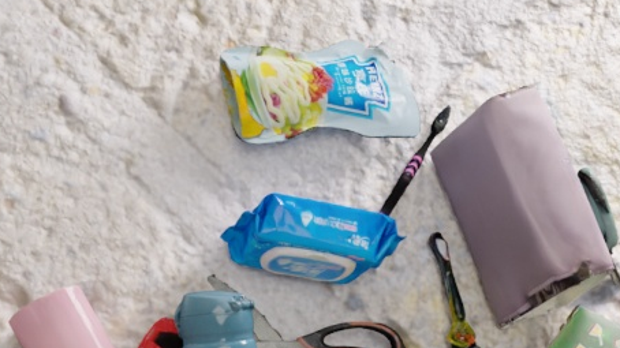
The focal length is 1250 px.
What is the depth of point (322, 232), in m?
1.121
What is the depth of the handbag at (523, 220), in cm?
121.5
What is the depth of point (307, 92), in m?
1.212
